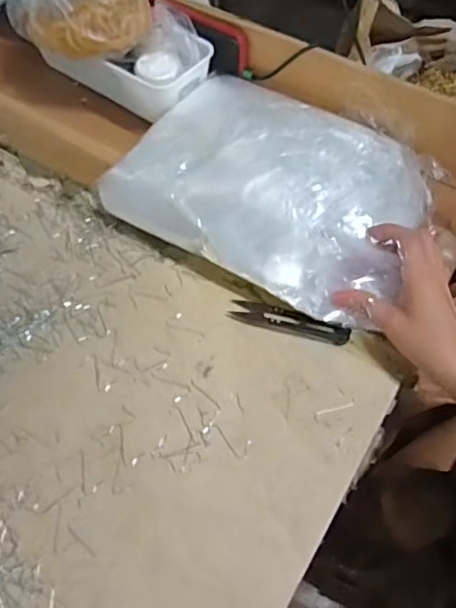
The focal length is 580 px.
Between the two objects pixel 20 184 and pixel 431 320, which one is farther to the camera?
pixel 20 184

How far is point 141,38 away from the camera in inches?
22.53

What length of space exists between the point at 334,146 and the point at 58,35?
275 mm

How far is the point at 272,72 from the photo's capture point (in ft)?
1.945

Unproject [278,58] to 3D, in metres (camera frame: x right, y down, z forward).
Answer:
(0.051, -0.246, 0.584)

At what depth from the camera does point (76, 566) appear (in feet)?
1.278

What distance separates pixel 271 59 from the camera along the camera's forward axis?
58.7 cm

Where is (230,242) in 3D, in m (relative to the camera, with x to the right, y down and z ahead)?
(0.003, -0.052, 0.490)

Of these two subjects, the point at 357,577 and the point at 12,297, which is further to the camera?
the point at 357,577

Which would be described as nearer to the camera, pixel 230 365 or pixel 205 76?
pixel 230 365

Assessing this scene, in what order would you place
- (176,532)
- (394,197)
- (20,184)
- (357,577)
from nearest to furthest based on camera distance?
(176,532), (394,197), (20,184), (357,577)

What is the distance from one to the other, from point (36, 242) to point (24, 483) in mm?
219

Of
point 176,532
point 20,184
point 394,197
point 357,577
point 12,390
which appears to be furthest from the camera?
point 357,577

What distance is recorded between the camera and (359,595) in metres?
0.909

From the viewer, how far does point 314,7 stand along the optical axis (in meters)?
2.262

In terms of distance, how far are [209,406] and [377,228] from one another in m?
0.208

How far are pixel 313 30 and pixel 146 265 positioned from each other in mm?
2105

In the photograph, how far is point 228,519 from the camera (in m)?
0.404

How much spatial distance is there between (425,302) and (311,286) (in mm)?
94

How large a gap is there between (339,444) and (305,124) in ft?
0.948

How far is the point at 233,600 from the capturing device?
0.376 m

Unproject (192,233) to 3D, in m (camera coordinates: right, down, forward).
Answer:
(-0.030, -0.060, 0.501)

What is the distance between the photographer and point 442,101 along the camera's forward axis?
527mm
